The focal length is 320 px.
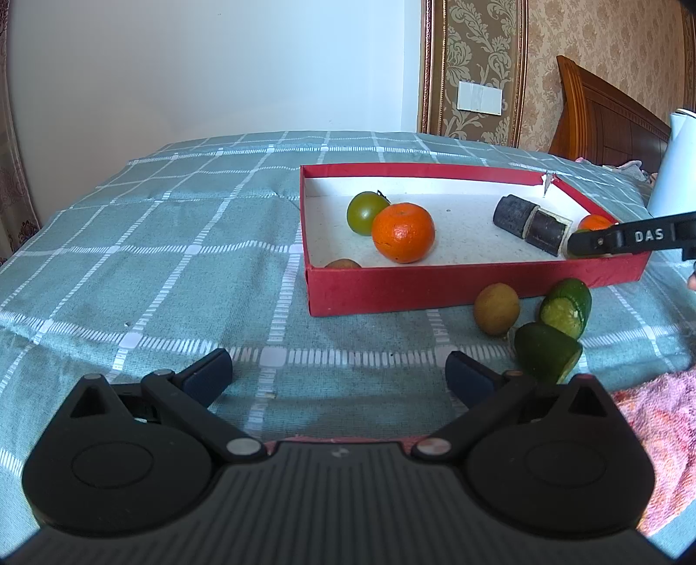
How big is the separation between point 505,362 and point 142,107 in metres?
0.949

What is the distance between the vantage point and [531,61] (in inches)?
31.90

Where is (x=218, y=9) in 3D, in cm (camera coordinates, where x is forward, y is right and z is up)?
(57.9, -31.6, 68.8)

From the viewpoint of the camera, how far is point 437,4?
61.5 centimetres

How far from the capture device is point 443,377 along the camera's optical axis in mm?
150

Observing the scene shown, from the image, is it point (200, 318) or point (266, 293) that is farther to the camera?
point (266, 293)

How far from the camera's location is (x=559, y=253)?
234mm

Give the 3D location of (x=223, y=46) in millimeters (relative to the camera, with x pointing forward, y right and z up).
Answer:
(647, -302, 594)

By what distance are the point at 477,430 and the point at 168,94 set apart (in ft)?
3.076

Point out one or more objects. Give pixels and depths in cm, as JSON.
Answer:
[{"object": "brown fruit", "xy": [497, 309], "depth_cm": 16.0}]

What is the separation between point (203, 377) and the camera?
112 millimetres

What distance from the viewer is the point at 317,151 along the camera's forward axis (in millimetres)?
493

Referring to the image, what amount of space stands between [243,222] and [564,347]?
0.263 m

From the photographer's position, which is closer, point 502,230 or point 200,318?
point 200,318

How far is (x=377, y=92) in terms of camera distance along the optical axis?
820 millimetres

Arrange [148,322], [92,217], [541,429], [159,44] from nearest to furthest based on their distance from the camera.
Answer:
[541,429] → [148,322] → [92,217] → [159,44]

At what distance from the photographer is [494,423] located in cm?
6.7

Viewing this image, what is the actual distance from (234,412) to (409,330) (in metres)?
0.100
